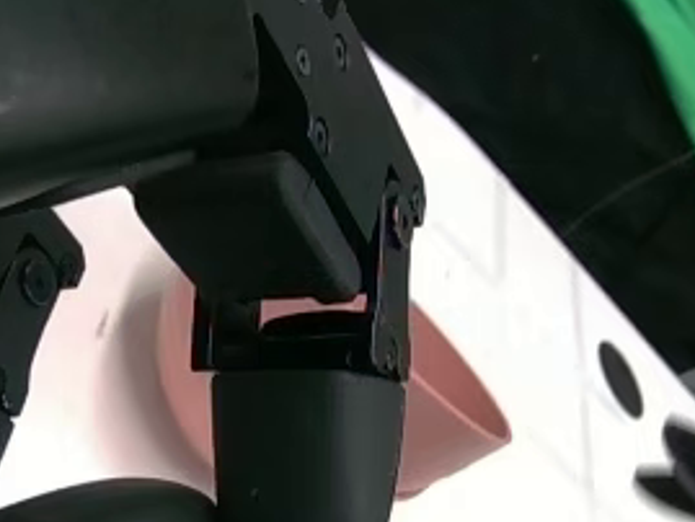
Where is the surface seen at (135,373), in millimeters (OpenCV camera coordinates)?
(-72, 38, 341)

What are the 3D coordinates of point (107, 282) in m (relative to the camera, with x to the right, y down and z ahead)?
(-0.083, 0.008, 0.350)

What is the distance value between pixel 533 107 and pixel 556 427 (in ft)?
1.300

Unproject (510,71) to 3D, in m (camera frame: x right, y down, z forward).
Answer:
(0.134, -0.156, 0.891)

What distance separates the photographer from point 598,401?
0.660 meters

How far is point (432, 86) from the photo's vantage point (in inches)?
35.54

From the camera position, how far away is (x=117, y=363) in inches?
13.22

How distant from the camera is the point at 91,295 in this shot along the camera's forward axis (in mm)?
341

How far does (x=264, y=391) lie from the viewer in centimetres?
13.6

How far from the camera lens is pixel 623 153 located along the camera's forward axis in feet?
3.111

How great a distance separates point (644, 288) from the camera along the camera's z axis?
1.065 metres

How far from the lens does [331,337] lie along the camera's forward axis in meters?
0.140

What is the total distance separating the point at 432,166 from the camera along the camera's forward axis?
0.628 metres
